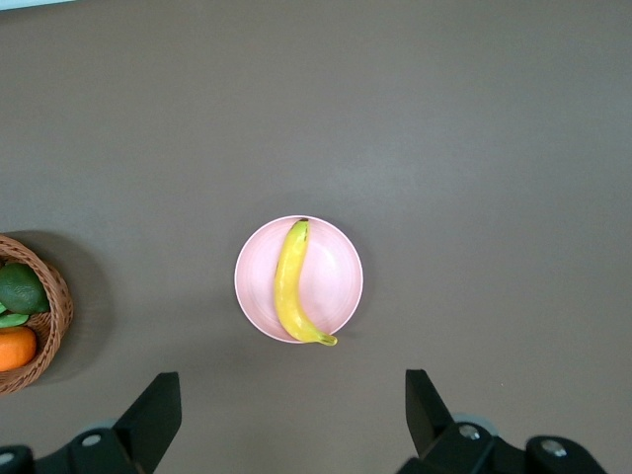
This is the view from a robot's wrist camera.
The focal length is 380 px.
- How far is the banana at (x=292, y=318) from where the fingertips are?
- The fingertips are 41 centimeters from the banana at (x=292, y=318).
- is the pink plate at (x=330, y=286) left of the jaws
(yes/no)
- No.
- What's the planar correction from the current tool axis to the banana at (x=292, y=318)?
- The sideways and vertical offset from the gripper's axis to the banana at (x=292, y=318) is 2 centimeters left and 11 centimeters down.
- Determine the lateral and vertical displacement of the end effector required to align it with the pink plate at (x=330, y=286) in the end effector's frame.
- To center the pink plate at (x=330, y=286) on the tool axis, the gripper moves 3 centimeters right and 7 centimeters down.
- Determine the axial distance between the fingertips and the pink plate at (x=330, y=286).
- That'd be 44 centimeters.
